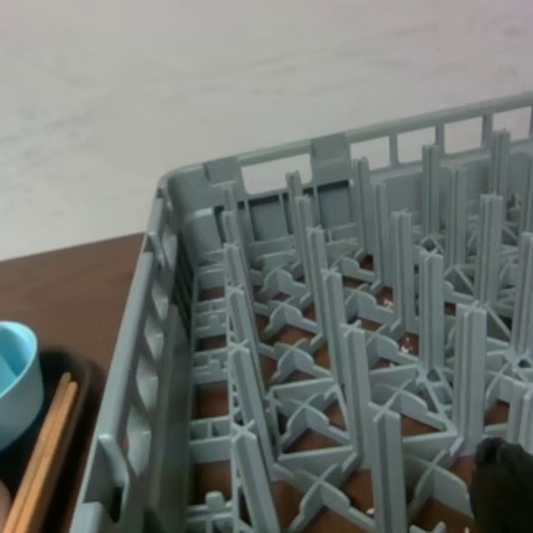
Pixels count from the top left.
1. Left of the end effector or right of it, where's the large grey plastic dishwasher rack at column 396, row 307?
Right
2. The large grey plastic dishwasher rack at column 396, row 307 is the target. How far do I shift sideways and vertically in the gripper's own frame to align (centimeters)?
Right: 14.0 cm, down: 9.4 cm
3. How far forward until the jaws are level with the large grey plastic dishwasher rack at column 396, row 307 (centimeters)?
Around 26.9 cm
